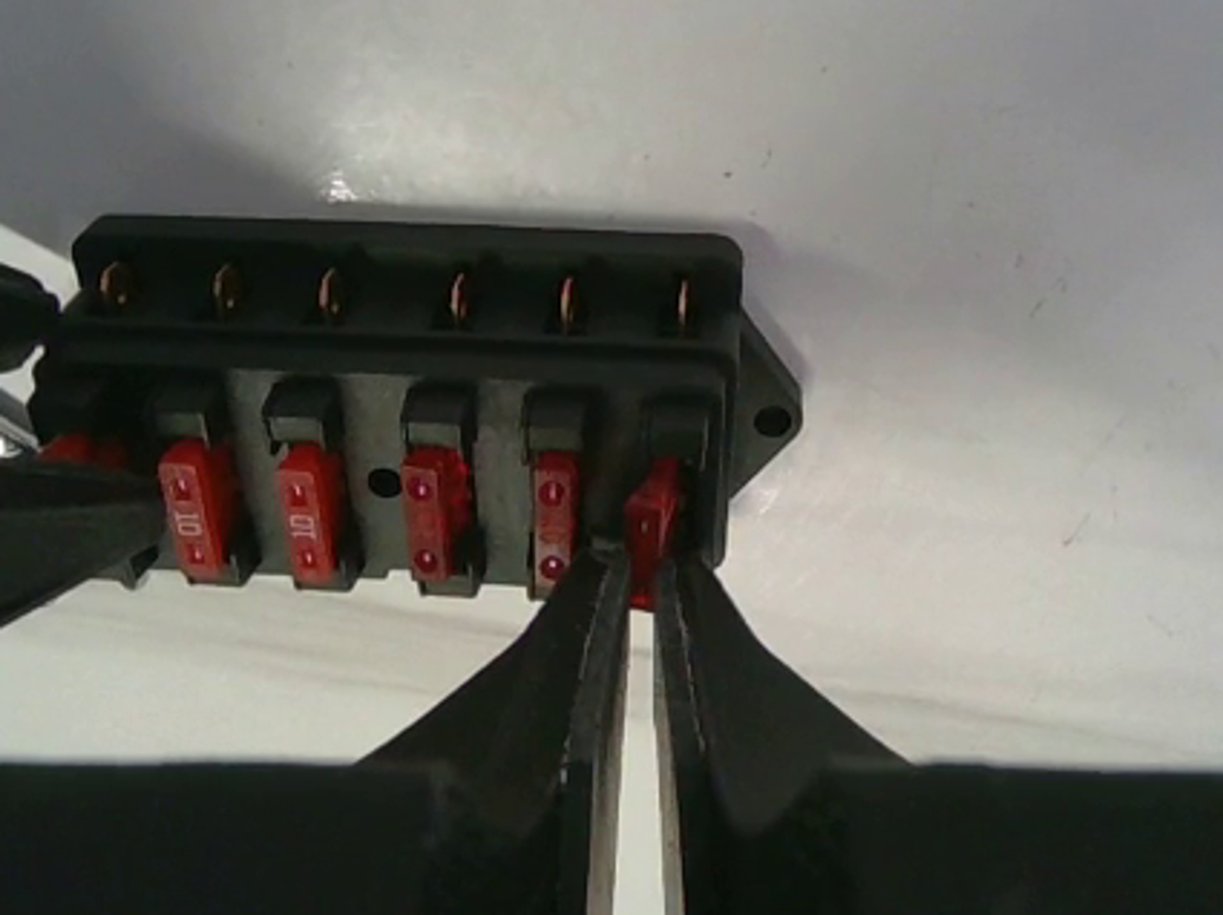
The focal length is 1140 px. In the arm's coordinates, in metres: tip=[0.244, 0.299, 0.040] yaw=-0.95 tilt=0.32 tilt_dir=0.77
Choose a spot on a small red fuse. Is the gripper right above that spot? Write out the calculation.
Small red fuse: at (657, 499)
Spot straight below the gripper: (636, 437)
Offset right in the image ≈ 0.005 m
Offset up in the image ≈ 0.014 m (as if seen from straight overhead; perspective puts the point's pixel below the landing spot)
Image right, in the arm's axes = (cos(yaw), sin(yaw)) = (cos(-0.95), sin(-0.95)) = (0.582, -0.813)
Image up, in the arm's axes = (-sin(yaw), cos(yaw)) = (0.813, 0.582)
Move = offset right * image right + offset up * image up = 0.005 * (0.582, -0.813) + 0.014 * (0.813, 0.582) = (0.014, 0.004) m
New position = tip + move = (0.244, 0.299) + (0.014, 0.004) = (0.258, 0.303) m
Length of the move = sqrt(0.014^2 + 0.004^2) = 0.015 m
Lined up (within 0.02 m)? 0.015 < 0.02, so yes
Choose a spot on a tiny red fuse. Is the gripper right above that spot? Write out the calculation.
Tiny red fuse: at (312, 473)
Spot straight below the gripper: (636, 437)
Offset right in the image ≈ -0.038 m
Offset up in the image ≈ 0.016 m (as if seen from straight overhead; perspective puts the point's pixel below the landing spot)
Image right, in the arm's axes = (cos(yaw), sin(yaw)) = (cos(-0.95), sin(-0.95)) = (0.582, -0.813)
Image up, in the arm's axes = (-sin(yaw), cos(yaw)) = (0.813, 0.582)
Move = offset right * image right + offset up * image up = -0.038 * (0.582, -0.813) + 0.016 * (0.813, 0.582) = (-0.009, 0.040) m
New position = tip + move = (0.244, 0.299) + (-0.009, 0.040) = (0.235, 0.339) m
Length of the move = sqrt((-0.009)^2 + 0.040^2) = 0.041 m
Lined up (within 0.02 m)? 0.041 >= 0.02, so no
